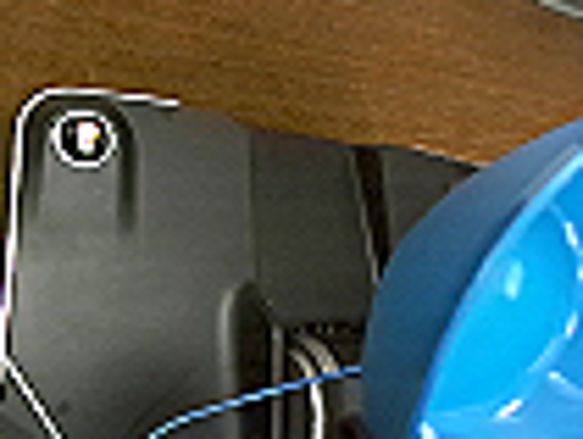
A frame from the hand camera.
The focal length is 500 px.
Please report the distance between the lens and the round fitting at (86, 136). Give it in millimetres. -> about 472 mm
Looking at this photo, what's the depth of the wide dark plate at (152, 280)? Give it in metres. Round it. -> about 0.47 m
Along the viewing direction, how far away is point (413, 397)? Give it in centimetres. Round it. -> about 16 cm
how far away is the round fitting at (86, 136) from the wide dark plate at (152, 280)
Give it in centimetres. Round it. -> about 15 cm
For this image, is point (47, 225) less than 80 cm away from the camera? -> yes
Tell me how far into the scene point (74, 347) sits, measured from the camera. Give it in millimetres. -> about 425 mm
